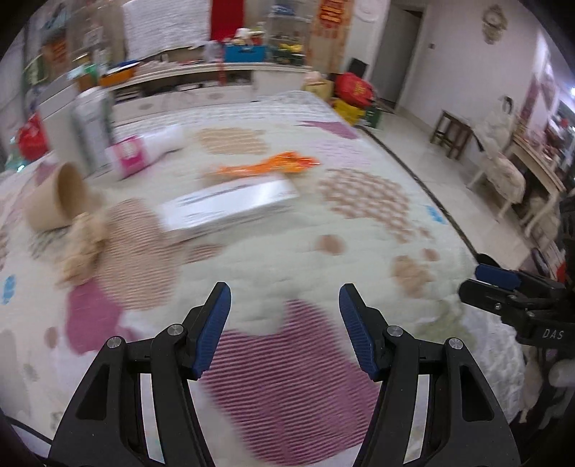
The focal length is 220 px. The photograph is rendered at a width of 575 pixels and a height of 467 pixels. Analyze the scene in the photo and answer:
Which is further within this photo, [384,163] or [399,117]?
[399,117]

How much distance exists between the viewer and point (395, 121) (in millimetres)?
2304

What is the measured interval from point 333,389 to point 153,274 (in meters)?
0.16

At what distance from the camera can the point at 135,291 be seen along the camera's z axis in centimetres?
14.9

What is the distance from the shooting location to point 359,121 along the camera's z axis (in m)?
1.80

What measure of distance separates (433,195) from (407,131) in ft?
4.60

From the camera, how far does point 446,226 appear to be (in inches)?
9.94

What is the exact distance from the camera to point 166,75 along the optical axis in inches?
42.66

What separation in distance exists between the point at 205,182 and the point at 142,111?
62.94 inches

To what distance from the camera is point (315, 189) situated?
25.5 centimetres

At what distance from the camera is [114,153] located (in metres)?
0.20

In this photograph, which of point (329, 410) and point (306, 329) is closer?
point (329, 410)

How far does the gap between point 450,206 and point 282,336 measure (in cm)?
160.3

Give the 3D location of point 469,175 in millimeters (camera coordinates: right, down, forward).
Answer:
(2053, -663, 1745)

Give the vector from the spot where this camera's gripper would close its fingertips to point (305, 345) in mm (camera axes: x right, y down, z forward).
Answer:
(15, 43, 13)

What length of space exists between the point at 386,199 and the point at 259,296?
0.670 feet

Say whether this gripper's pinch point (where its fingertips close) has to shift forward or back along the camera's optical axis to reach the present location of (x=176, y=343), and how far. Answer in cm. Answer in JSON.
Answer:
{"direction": "back", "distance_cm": 6.4}

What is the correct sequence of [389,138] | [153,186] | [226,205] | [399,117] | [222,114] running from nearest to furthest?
[226,205] → [153,186] → [222,114] → [389,138] → [399,117]

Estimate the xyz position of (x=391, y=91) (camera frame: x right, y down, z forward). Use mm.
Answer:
(1809, -2422, 2828)

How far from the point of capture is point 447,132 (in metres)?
1.94

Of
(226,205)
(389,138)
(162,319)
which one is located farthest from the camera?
(389,138)

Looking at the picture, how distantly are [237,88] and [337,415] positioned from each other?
5.731ft

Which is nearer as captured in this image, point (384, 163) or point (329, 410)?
point (329, 410)

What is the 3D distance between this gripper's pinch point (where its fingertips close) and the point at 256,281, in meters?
0.05

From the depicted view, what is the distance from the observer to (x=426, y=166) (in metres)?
1.55

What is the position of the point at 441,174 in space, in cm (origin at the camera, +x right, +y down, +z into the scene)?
(138.1, -53.1, 153.4)

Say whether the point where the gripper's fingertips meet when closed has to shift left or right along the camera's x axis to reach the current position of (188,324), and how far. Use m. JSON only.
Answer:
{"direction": "left", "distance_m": 0.039}
